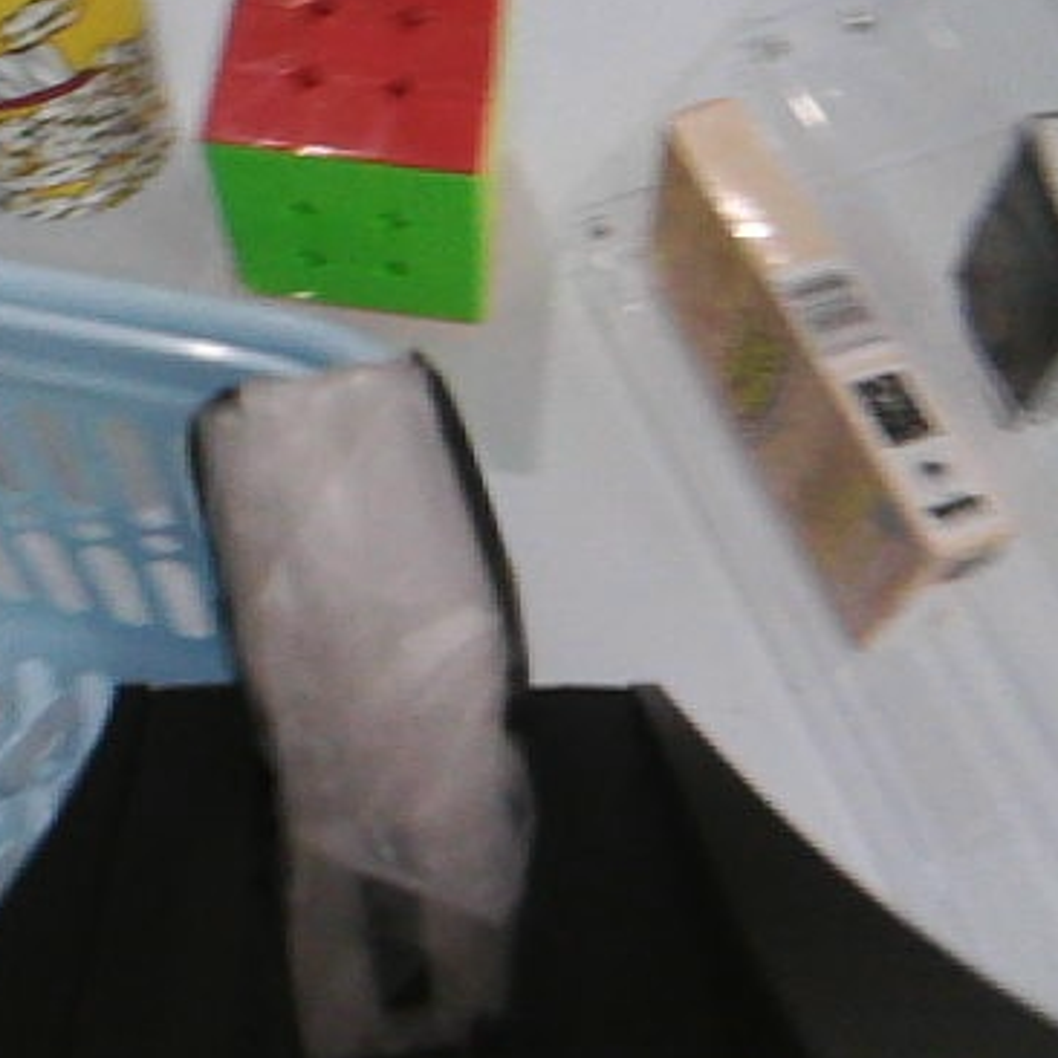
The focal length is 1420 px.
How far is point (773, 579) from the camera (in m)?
0.46
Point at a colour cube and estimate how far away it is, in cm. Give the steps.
Pixel: (357, 91)
Edge pixels: (208, 115), (496, 141)
Size in pixels = sqrt((496 - 208)^2 + (141 - 115)^2) = 289 px
True size ≈ 8.9 cm
Depth = focal length * true size / size in pixels = 1420 * 8.9 / 289 = 43.7 cm
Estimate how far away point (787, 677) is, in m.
0.45
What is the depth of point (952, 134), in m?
0.54
